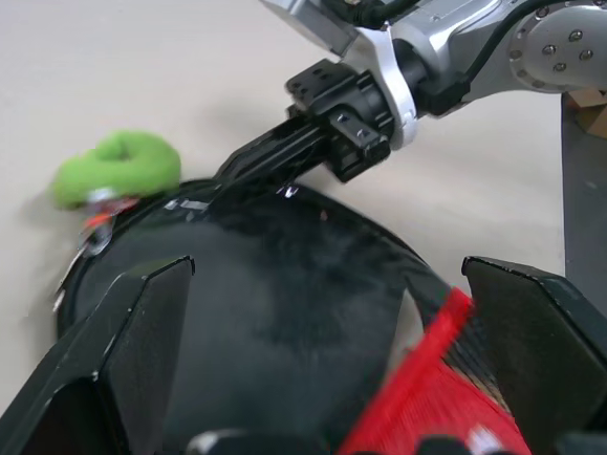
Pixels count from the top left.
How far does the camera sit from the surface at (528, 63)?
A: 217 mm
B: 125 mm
A
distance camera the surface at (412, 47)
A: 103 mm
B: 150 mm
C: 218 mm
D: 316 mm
C
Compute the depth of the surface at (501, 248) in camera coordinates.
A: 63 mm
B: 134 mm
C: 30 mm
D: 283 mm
D
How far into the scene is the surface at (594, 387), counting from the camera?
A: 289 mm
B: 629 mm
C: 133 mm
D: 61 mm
D
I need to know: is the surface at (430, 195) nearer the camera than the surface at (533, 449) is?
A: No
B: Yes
A
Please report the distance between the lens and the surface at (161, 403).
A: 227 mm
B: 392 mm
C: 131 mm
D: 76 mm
D
